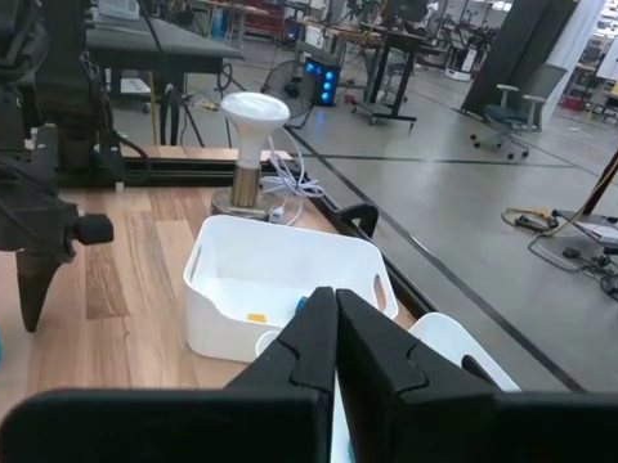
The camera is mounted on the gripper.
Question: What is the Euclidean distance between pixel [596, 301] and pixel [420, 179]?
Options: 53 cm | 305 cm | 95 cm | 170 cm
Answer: 170 cm

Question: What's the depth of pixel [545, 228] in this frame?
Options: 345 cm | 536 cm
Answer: 345 cm

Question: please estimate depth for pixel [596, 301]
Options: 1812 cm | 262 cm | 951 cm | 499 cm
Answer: 262 cm

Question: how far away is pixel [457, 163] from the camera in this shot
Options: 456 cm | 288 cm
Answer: 456 cm

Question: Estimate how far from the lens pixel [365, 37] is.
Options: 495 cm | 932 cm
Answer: 495 cm

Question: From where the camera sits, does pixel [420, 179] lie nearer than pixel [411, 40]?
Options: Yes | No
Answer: Yes

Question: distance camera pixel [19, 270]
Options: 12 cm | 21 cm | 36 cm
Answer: 36 cm

